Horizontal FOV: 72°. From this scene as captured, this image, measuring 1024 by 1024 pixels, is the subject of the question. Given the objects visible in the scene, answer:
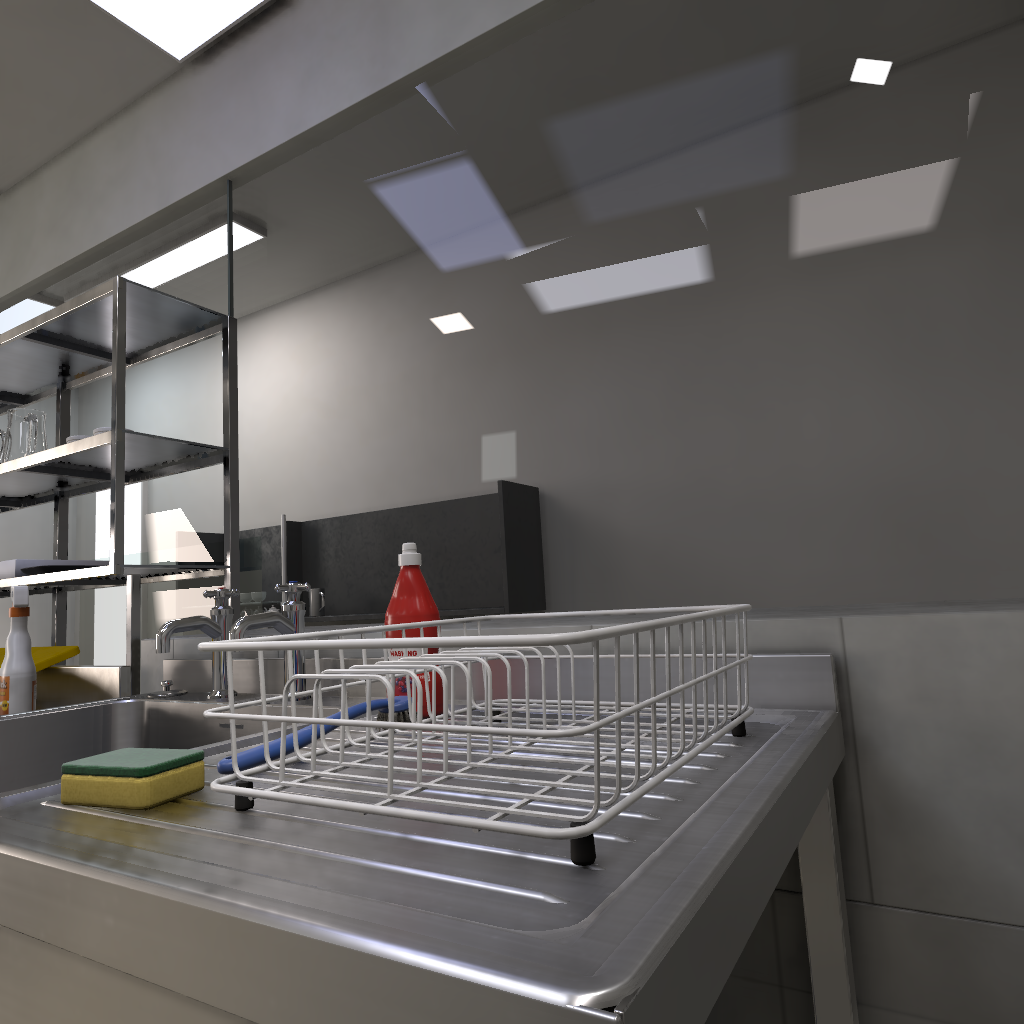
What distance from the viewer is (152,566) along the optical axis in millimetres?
1522

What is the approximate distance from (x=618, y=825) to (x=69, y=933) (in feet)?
1.077

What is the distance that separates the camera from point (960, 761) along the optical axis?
708 millimetres

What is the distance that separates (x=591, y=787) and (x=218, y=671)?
0.942 meters

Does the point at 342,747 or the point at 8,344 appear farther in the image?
the point at 8,344

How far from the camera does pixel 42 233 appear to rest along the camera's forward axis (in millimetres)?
2377

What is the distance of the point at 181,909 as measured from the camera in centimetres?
35.7

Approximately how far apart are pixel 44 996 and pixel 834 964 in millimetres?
679

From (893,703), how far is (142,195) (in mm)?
2299

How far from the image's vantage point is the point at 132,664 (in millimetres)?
1461

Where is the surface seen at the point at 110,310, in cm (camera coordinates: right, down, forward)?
(-95.8, -48.1, 168.3)

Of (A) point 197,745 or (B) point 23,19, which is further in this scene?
(B) point 23,19

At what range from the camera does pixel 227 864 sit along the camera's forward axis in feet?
1.373

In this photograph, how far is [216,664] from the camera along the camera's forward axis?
1.207 metres

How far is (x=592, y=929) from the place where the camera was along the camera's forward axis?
29.8 cm

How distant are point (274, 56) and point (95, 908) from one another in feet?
6.610

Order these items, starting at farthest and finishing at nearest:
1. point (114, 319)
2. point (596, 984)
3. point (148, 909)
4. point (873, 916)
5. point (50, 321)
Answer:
point (50, 321)
point (114, 319)
point (873, 916)
point (148, 909)
point (596, 984)

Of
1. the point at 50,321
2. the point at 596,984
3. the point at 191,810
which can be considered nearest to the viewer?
the point at 596,984

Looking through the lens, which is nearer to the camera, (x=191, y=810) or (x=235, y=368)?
(x=191, y=810)

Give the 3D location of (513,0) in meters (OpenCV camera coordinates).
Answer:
(0.003, -1.032, 1.424)

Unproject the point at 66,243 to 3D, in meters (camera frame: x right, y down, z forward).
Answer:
(-1.445, -0.871, 2.288)

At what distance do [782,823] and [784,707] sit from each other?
0.332 metres

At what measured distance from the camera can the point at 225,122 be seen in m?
1.893
